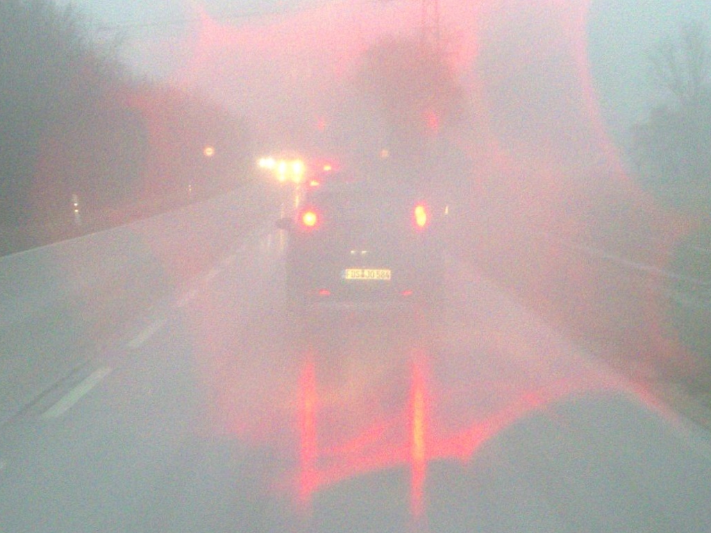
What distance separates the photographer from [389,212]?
23781mm

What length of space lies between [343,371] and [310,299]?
81 centimetres

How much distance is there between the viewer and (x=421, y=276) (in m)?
23.7

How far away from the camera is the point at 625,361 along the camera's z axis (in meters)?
19.9

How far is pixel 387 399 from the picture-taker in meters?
23.7

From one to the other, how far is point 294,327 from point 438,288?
4.88 ft

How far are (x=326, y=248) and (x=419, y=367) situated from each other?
4.94 feet

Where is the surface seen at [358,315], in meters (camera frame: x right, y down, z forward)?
(0.03, 0.48, 23.69)

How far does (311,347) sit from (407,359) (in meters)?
0.97

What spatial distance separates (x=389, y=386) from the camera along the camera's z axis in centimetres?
2372

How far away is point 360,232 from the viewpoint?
23759 mm

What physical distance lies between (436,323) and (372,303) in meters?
0.67

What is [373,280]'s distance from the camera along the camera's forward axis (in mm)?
23718

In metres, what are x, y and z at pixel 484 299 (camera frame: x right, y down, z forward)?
(1.32, 0.33, 24.35)

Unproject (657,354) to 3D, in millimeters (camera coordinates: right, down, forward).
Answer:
(2572, 748, 20315)

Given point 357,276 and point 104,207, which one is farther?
point 104,207

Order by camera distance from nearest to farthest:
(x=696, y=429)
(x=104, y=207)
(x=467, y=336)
(x=696, y=429), (x=467, y=336), (x=104, y=207)

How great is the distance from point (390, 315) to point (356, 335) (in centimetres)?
41

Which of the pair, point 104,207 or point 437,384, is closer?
point 437,384

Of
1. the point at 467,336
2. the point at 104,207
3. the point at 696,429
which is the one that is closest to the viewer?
the point at 696,429

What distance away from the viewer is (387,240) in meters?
23.7

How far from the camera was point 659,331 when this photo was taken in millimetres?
21715

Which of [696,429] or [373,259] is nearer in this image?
[696,429]
